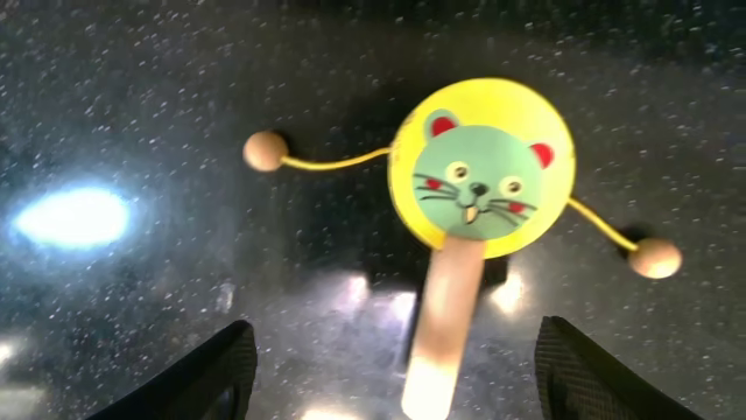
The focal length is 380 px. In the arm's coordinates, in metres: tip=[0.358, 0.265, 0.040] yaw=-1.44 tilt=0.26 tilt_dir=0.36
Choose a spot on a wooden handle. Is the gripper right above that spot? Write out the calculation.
Wooden handle: at (449, 340)
Where the gripper would land: (378, 286)
Gap right in the picture ≈ 0.021 m
Gap up in the picture ≈ -0.008 m
Picture right, in the arm's axes = (cos(yaw), sin(yaw)) = (cos(-1.44), sin(-1.44)) = (0.130, -0.991)
Picture up, in the arm's axes = (-sin(yaw), cos(yaw)) = (0.991, 0.130)
Move = gap right × picture right + gap up × picture up = 0.021 × (0.130, -0.991) + (-0.008) × (0.991, 0.130) = (-0.005, -0.022) m
Goal = tip + move = (0.358, 0.265) + (-0.005, -0.022) = (0.353, 0.243) m
Distance to move = √((-0.005)² + (-0.022)²) = 0.023 m
Lined up (within 0.02 m)? 0.023 ≥ 0.02, so no
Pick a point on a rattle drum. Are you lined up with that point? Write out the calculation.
Rattle drum: at (480, 175)
Where the gripper would land: (378, 286)
Gap right in the picture ≈ 0.026 m
Gap up in the picture ≈ 0.040 m
Picture right, in the arm's axes = (cos(yaw), sin(yaw)) = (cos(-1.44), sin(-1.44)) = (0.130, -0.991)
Picture up, in the arm's axes = (-sin(yaw), cos(yaw)) = (0.991, 0.130)
Move = gap right × picture right + gap up × picture up = 0.026 × (0.130, -0.991) + 0.040 × (0.991, 0.130) = (0.043, -0.021) m
Goal = tip + move = (0.358, 0.265) + (0.043, -0.021) = (0.401, 0.244) m
Distance to move = √(0.043² + (-0.021)²) = 0.048 m
Lined up (within 0.02 m)? 0.048 ≥ 0.02, so no
